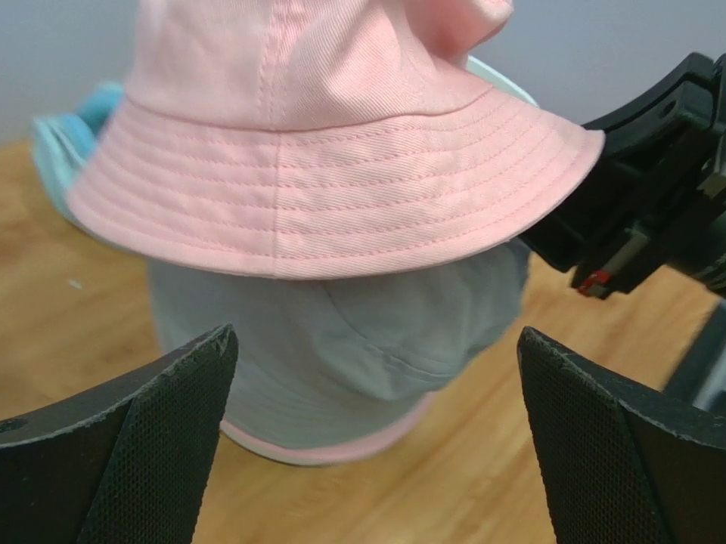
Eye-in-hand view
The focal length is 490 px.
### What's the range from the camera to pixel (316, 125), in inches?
6.6

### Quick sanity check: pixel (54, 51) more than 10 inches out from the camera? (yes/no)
Yes.

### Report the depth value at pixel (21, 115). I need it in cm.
57.4

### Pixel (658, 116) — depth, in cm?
18.8

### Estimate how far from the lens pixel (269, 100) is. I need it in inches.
6.6

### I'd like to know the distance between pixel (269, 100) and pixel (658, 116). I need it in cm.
14.9

